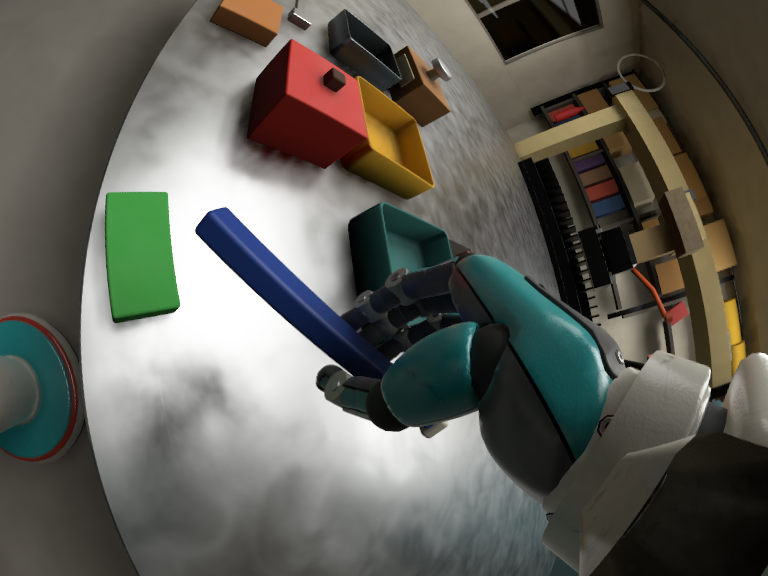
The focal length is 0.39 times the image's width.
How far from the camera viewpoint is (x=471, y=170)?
0.746 m

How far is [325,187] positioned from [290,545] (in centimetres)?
30.5

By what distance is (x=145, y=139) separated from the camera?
13.8 centimetres

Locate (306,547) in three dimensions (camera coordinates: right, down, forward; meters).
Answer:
(-0.056, 0.188, 0.151)

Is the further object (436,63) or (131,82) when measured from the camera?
(131,82)

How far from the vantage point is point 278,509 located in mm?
150

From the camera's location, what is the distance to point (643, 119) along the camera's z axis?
5.832ft

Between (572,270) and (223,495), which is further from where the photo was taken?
(572,270)

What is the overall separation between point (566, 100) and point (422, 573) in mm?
4925

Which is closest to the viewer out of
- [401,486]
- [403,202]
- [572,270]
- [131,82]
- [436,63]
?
[401,486]

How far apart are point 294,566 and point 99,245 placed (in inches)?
9.57

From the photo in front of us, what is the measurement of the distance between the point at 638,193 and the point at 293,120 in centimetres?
402.0

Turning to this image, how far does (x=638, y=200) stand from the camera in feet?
8.244

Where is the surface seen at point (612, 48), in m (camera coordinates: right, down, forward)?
(2.983, -3.127, 2.106)

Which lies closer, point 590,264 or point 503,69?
point 590,264

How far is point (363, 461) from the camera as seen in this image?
8.63 inches

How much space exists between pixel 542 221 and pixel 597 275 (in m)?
0.631

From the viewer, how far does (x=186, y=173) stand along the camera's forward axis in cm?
16.2

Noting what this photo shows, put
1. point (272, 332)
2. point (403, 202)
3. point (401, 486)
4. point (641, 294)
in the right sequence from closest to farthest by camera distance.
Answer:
1. point (272, 332)
2. point (401, 486)
3. point (403, 202)
4. point (641, 294)

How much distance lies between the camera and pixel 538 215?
2.129m

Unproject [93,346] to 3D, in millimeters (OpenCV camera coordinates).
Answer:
(-150, 30, 98)

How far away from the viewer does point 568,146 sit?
102.07 inches

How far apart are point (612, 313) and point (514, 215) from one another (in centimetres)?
279.9
